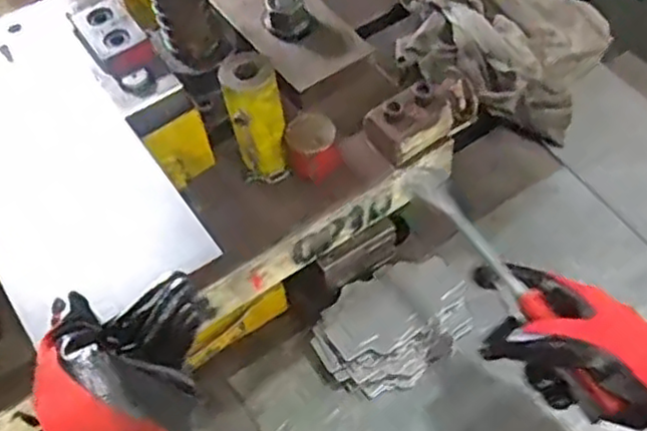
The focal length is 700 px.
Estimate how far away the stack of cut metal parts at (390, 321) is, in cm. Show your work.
Endpoints: (329, 378), (451, 270)
Real size ≈ 14.3 cm
Size in pixels = √((451 - 329)² + (378 - 270)²) = 163 px
Depth = focal length × real size / size in pixels = 700 × 14.3 / 163 = 61.4 cm
